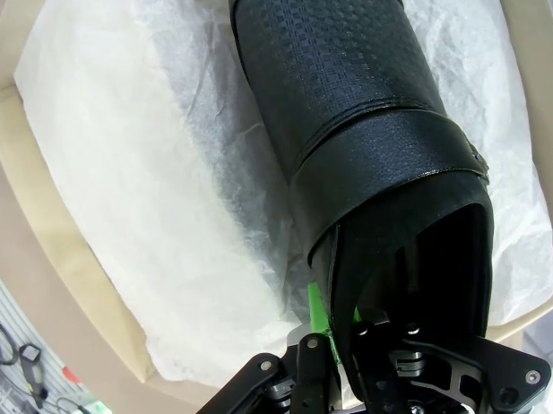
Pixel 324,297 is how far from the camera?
10.1 cm.
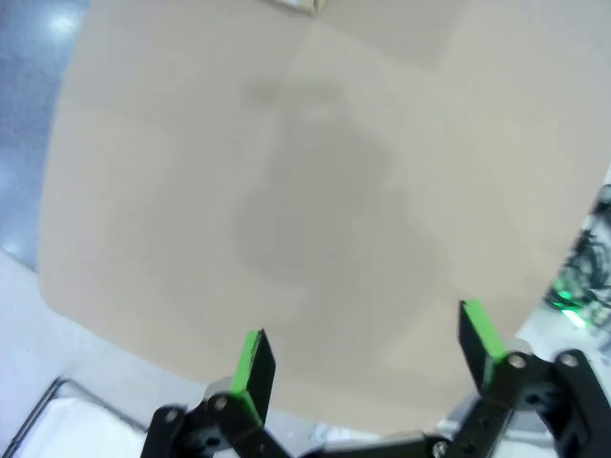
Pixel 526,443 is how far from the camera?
139.2 cm.
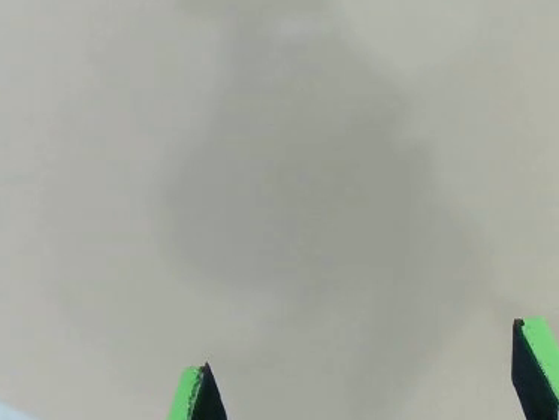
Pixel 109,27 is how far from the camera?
29.4 cm.
